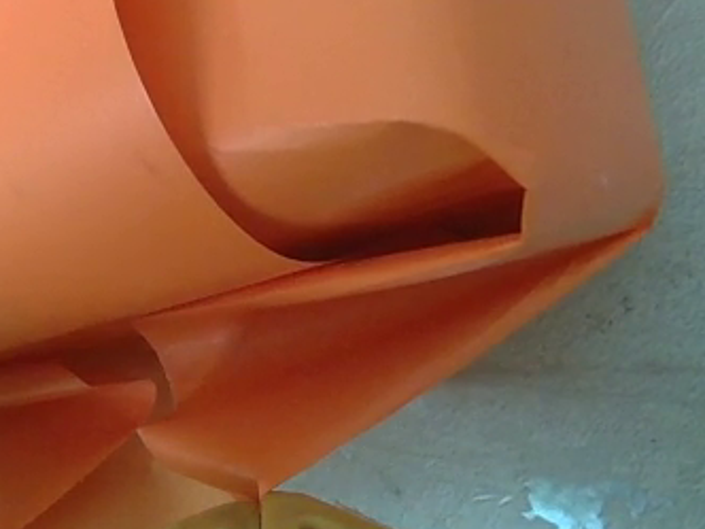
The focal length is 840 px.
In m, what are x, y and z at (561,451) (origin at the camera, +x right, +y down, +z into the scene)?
(0.031, 0.028, 0.130)

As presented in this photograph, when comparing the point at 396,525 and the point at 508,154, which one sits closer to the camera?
the point at 508,154

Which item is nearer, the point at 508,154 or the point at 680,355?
the point at 508,154

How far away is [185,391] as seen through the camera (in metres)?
0.106

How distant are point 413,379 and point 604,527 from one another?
0.051 meters

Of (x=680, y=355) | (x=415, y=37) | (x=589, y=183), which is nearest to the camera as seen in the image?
(x=415, y=37)

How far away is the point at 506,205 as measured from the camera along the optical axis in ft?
0.263

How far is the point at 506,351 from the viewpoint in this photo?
134 mm

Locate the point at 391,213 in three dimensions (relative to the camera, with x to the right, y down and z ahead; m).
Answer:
(0.004, -0.005, 0.079)

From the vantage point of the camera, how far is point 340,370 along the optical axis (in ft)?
0.321

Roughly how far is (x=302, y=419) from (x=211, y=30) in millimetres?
45

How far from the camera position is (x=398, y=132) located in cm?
7.0

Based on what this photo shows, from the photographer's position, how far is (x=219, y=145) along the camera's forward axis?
0.072 m

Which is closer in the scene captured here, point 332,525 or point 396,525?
point 332,525

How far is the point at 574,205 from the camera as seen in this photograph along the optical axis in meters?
0.089

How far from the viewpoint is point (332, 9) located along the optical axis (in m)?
0.069

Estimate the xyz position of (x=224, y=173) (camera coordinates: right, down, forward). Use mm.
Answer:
(-12, -8, 74)

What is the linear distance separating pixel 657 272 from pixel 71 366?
84 millimetres

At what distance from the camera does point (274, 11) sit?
7.0cm

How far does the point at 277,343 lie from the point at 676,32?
0.236 ft

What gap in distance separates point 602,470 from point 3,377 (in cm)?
8.9

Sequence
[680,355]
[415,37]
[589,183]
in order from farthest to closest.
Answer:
[680,355], [589,183], [415,37]
